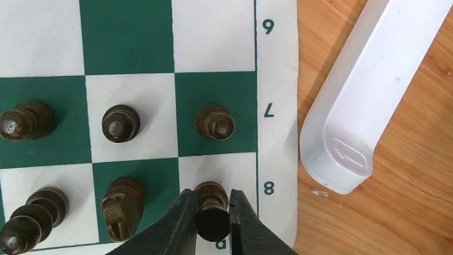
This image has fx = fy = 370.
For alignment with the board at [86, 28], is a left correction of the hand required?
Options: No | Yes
Yes
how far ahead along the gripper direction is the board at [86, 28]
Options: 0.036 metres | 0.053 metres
0.053 metres
